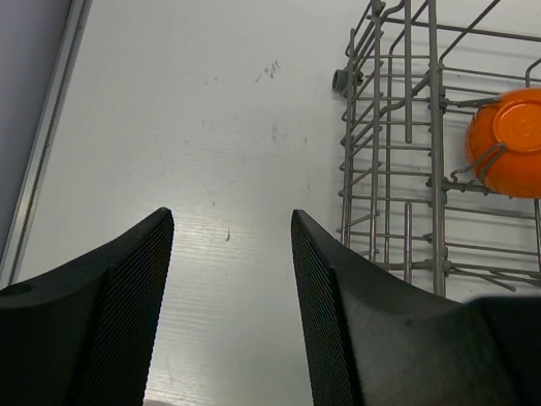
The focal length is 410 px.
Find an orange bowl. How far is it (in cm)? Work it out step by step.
Position in the image: (524, 142)
Edge pixels: (521, 89), (521, 197)
Span in pixels = 197 - 89 = 108 px
Physical span ≈ 10.6 cm
Depth = focal length * physical span / span in pixels = 410 * 10.6 / 108 = 40.2 cm
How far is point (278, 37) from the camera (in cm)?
52.4
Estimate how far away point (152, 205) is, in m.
0.46
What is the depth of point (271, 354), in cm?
42.0
